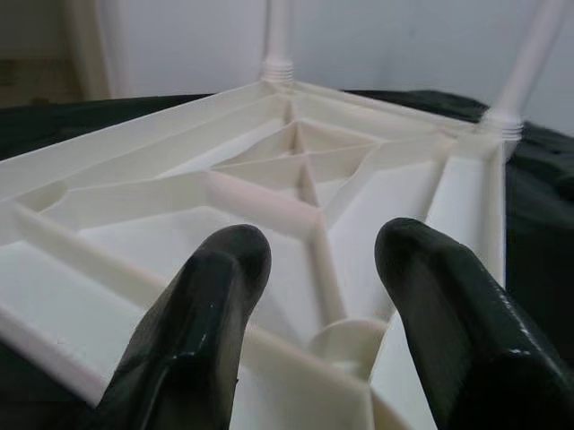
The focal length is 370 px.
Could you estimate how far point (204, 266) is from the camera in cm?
7.2

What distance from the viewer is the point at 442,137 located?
0.40 m

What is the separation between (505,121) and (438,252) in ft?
1.38

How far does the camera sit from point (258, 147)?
1.090ft

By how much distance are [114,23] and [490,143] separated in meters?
0.48

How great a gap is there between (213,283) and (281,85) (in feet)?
1.61

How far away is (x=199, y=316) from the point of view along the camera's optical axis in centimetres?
6.2

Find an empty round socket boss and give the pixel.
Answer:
(345, 340)

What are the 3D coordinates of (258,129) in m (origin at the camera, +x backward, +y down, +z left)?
(-0.421, -0.098, 0.037)

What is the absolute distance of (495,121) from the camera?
41.9cm

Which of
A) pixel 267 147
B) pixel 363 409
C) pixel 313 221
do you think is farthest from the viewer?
pixel 267 147

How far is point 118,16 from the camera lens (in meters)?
0.47

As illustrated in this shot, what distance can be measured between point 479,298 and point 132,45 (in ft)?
1.80

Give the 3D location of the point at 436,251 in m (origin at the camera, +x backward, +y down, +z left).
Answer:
(-0.075, 0.008, -0.030)

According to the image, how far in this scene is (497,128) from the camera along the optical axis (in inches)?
16.44

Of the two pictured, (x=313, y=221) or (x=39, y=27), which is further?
(x=39, y=27)

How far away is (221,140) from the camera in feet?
1.19

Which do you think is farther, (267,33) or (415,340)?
(267,33)
